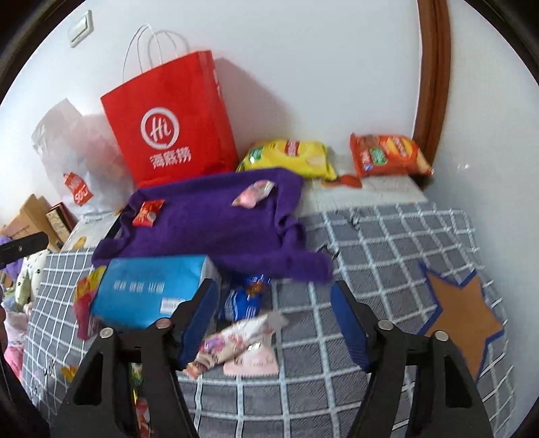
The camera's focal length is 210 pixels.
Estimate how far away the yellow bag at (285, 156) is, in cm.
41.5
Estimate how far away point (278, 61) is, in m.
0.313
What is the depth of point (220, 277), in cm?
24.3
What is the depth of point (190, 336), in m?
0.072
